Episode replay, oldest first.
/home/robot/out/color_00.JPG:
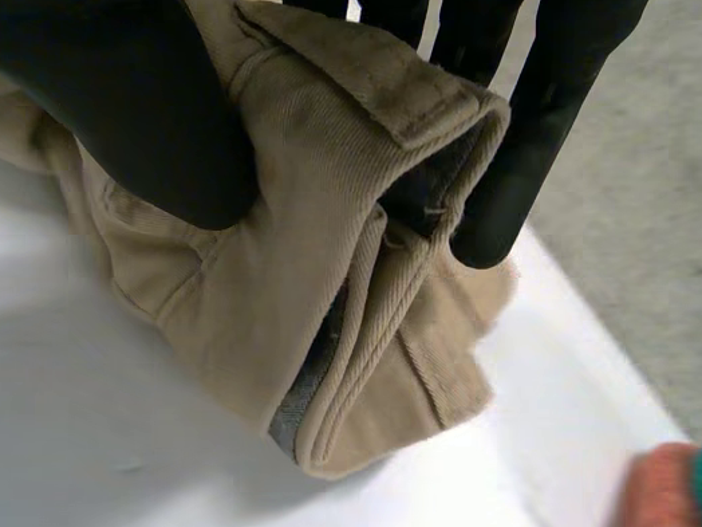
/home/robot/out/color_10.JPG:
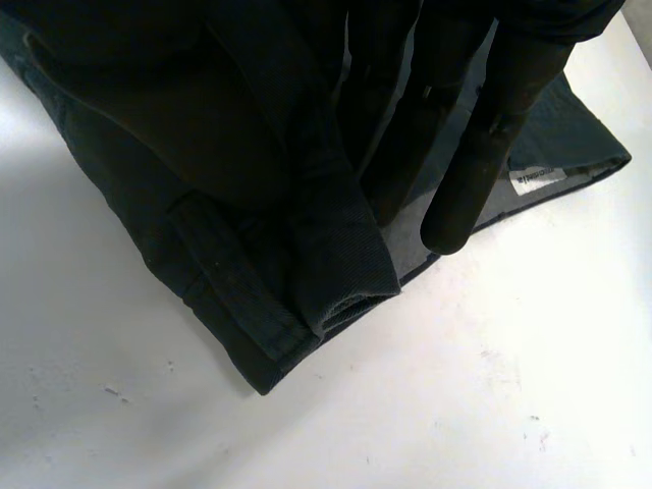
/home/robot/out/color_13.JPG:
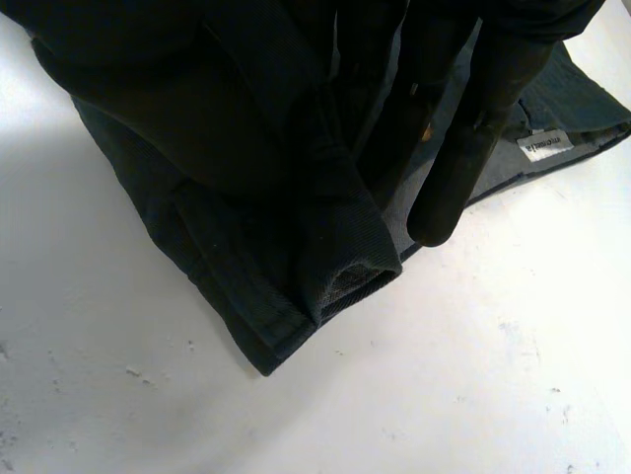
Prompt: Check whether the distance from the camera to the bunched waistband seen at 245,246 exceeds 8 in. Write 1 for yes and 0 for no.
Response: 0

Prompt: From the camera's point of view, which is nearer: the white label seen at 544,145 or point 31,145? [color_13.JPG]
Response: point 31,145

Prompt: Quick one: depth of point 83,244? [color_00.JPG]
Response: 6.1 in

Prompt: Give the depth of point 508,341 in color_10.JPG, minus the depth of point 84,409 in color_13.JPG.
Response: 4.4 in

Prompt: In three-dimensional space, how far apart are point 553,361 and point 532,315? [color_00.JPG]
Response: 1.6 in

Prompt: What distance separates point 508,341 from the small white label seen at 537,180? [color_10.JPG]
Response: 4.9 in

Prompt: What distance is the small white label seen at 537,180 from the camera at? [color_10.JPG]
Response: 10.7 in

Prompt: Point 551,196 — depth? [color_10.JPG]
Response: 11.0 in

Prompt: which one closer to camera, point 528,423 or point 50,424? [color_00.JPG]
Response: point 50,424

